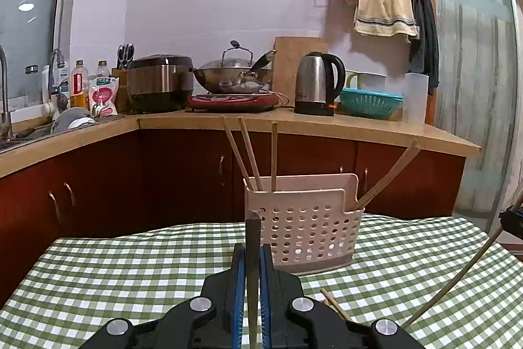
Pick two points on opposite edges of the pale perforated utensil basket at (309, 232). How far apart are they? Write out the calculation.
Physical size ~ 15.9 cm
Opposite edges: (302, 175), (306, 273)
Size in pixels = sqrt((306 - 302)**2 + (273 - 175)**2) = 98 px
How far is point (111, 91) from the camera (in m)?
1.02
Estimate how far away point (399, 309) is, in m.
0.32
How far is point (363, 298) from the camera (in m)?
0.35
